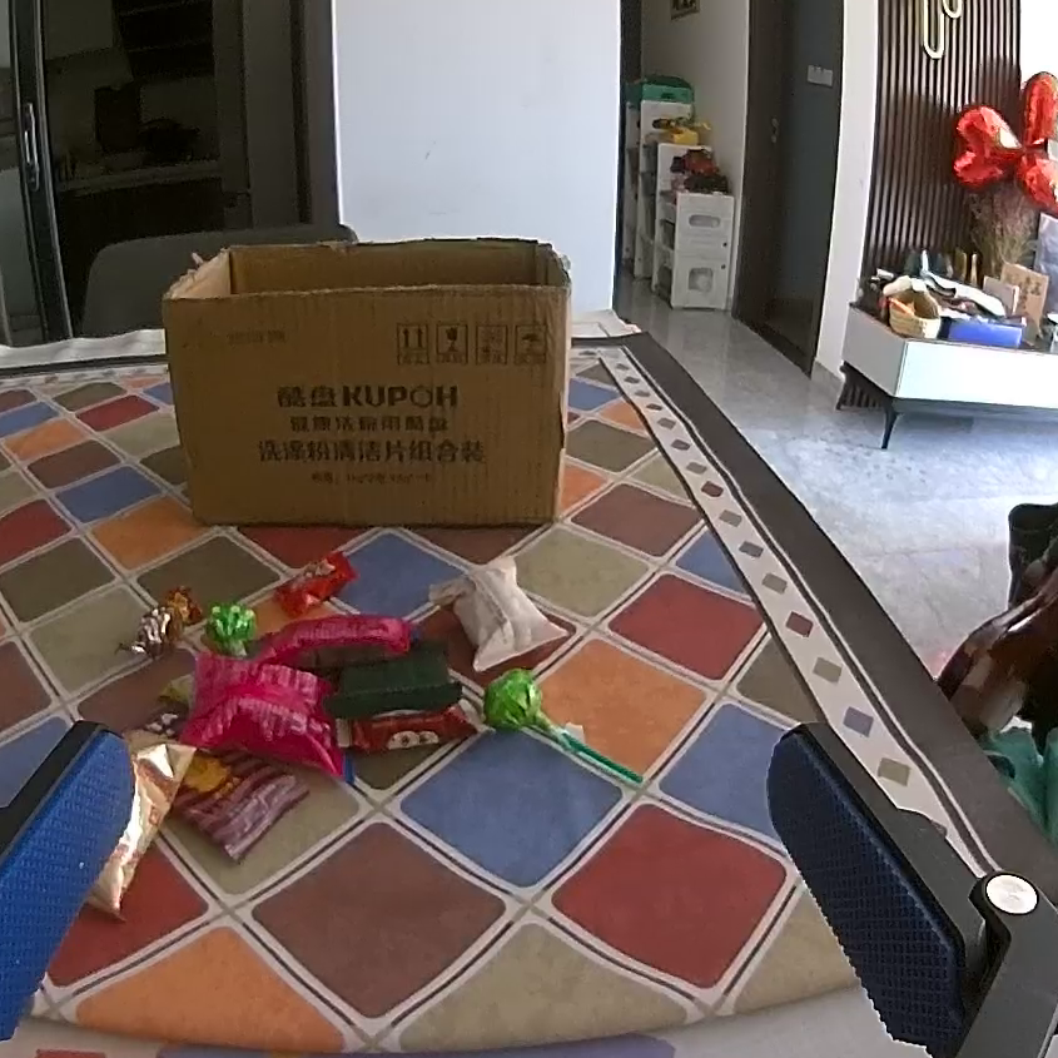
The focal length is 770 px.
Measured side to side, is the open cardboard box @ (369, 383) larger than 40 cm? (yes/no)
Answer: No.
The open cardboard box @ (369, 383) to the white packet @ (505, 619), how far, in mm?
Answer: Around 154 mm.
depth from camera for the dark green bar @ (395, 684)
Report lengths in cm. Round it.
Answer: Around 31 cm.
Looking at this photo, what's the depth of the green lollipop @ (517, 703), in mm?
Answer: Around 311 mm.
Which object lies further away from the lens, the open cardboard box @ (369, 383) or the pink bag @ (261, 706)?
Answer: The open cardboard box.
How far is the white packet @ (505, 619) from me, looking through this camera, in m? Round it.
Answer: Around 0.35 m.
